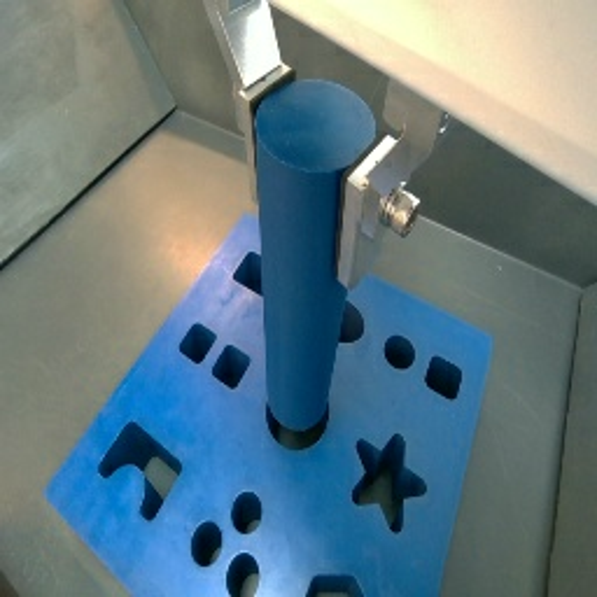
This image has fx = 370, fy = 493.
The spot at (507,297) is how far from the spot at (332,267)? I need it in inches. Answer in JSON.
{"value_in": 11.3}

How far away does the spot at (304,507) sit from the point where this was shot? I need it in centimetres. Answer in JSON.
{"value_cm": 21.8}

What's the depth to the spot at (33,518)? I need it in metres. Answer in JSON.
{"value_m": 0.269}

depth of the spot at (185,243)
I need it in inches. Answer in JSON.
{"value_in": 15.8}

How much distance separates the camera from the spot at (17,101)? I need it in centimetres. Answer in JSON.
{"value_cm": 42.5}

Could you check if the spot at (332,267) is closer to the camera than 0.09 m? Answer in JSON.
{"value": false}

